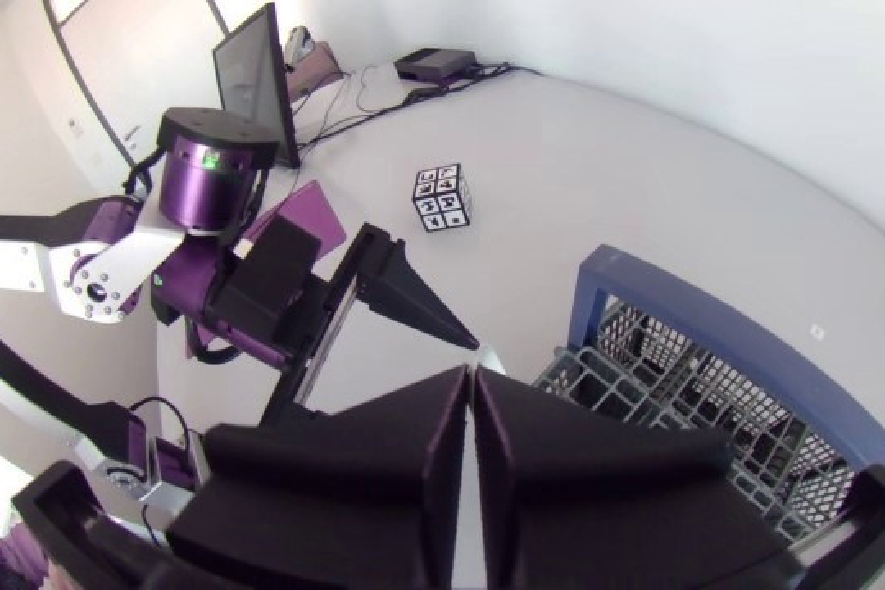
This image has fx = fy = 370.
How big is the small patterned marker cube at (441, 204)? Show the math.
Physical size ~ 8.3 cm
Opposite edges: (434, 167), (446, 228)
Apparent size = sqrt((446 - 434)**2 + (228 - 167)**2) = 62 px
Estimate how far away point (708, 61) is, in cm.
43.0
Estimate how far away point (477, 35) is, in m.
0.836
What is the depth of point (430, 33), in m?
0.984
